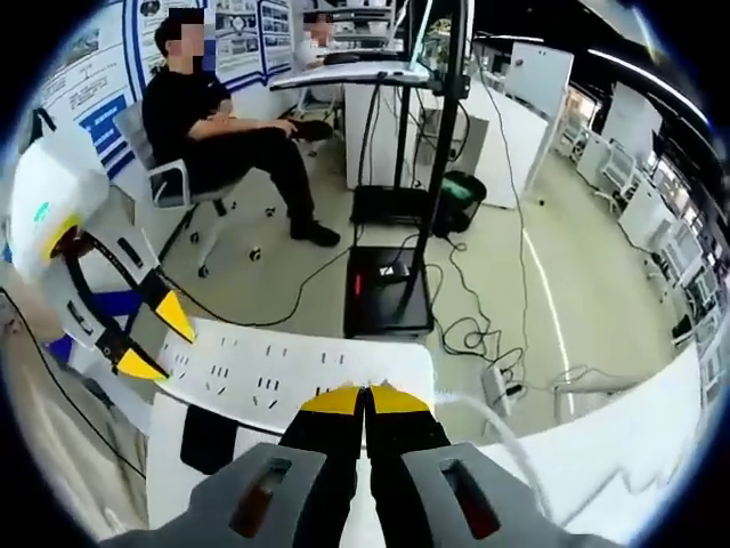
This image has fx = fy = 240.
Are the camera and pixel <509, 105> separated by more than 0.5 m? Answer yes or no.
=> Yes.
What is the direct line distance between pixel <362, 291> and pixel <509, 105>?
=> Around 1.355 m.
Figure out whether pixel <465, 299> or pixel <422, 444> is nearer the camera.
=> Pixel <422, 444>.
